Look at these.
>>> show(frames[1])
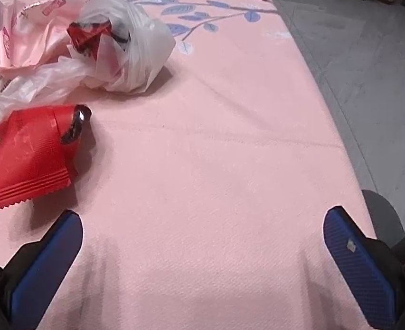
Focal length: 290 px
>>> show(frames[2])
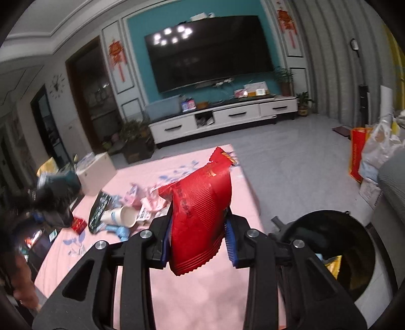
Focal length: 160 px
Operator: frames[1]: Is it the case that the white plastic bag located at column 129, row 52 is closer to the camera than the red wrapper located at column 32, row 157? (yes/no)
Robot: no
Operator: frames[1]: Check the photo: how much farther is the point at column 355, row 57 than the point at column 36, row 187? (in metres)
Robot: 0.972 meters
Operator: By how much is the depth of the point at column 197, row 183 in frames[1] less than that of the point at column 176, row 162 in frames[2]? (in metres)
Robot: 0.478 meters
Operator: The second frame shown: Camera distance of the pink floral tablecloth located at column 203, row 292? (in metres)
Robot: 0.195 meters
